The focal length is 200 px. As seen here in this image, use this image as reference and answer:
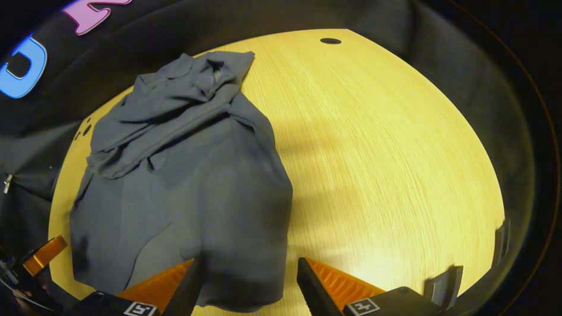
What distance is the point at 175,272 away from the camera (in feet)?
0.31

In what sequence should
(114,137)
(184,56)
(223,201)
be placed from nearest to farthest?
(223,201)
(114,137)
(184,56)

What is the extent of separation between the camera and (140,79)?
437mm

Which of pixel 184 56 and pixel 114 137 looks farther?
pixel 184 56

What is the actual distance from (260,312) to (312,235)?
10.7 centimetres

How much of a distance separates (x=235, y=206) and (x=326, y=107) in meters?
0.20

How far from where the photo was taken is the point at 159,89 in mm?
396

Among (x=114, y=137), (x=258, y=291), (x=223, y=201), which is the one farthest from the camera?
(x=114, y=137)

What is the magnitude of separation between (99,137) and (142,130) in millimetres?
154

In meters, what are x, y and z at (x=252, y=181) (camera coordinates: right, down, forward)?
(-0.030, 0.029, 0.206)

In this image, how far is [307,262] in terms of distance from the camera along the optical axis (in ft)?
0.41

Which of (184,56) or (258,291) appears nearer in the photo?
(258,291)

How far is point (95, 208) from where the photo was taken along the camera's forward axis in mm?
222

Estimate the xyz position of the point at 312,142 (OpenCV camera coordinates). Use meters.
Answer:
(0.039, -0.022, 0.234)

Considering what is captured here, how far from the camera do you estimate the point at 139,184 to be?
0.23 m

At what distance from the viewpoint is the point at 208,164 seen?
0.23 metres

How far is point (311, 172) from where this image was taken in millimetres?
213

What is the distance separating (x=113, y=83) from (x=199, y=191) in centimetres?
61.8

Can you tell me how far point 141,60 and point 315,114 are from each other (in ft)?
1.81

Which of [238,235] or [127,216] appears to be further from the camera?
[127,216]

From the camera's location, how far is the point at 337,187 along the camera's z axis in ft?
0.65

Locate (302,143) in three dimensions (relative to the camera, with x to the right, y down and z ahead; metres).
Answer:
(0.027, -0.021, 0.236)

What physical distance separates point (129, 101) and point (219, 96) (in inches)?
14.79
